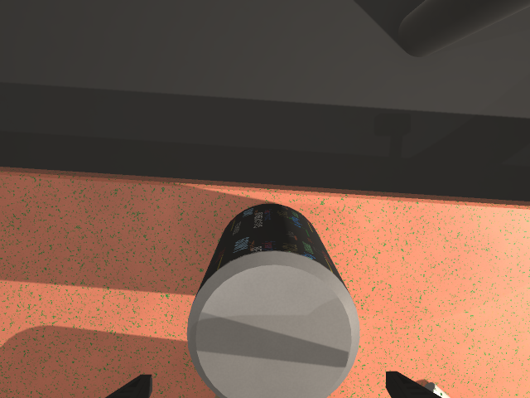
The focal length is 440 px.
How far are the fingers' ends from the can at (272,311)? [inches] Digits only.
0.9
The surface at (405,267) closer than 13 inches to the fingertips?
yes
need to line up on the surface at (283,356), how much each way
[inches] Digits only. Count right and down as positive.
(+0.2, -0.1)
For alignment with the surface at (307,269), what lateral step should the arm take? [inches] Digits only. Positive means right.
+0.6
what's the forward distance to the surface at (307,269) from the fingertips along the gripper's pointing direction
[inches] Digits only.
0.4
